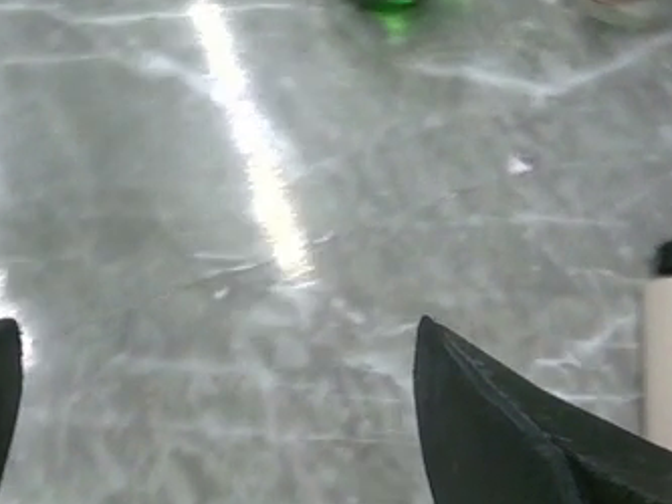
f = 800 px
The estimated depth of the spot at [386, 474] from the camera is 37.3 centimetres.
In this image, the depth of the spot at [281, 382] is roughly 37.5 centimetres.
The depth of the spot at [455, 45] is 41.2 centimetres.
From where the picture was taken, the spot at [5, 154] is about 38.0 centimetres away.
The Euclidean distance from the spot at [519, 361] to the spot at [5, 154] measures 27.0 centimetres.
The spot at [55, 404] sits 36.2 centimetres from the camera.
